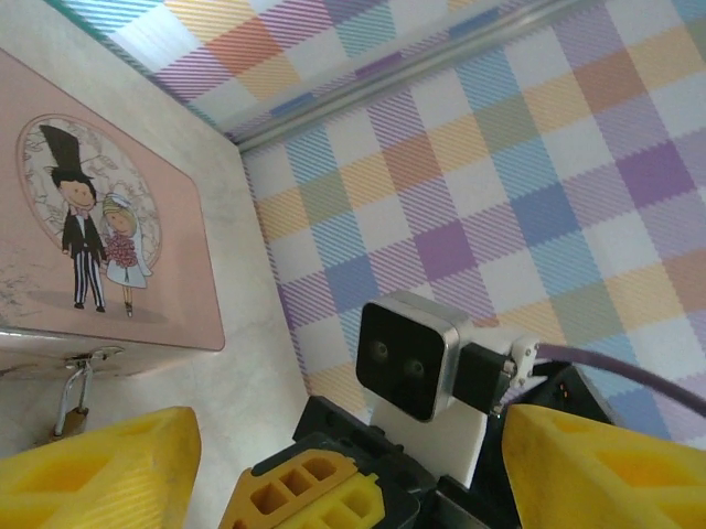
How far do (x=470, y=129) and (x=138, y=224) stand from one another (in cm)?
63.0

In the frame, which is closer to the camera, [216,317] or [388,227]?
[216,317]

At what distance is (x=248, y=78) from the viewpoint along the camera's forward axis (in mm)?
708

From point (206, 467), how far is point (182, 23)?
0.540 metres

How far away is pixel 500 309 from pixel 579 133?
32.7 cm

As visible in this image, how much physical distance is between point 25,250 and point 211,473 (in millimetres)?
302

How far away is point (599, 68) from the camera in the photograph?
0.731 m

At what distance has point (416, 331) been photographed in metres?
0.165

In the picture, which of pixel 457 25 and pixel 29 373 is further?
pixel 457 25

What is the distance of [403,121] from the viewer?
810mm

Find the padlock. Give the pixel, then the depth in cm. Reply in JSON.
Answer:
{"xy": [70, 417], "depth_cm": 28.5}

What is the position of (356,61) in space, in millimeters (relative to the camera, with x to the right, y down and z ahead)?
(18, -360, 757)

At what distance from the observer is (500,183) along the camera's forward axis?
0.755 m

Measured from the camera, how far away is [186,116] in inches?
26.12

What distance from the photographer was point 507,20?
2.456 feet

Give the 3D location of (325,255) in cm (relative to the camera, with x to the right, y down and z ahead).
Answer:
(-3.9, -2.0, 82.1)

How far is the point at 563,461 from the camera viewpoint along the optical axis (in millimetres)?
70

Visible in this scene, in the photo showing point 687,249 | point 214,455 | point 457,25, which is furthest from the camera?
point 457,25

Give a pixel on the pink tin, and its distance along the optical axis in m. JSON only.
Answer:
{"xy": [134, 220], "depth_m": 0.318}
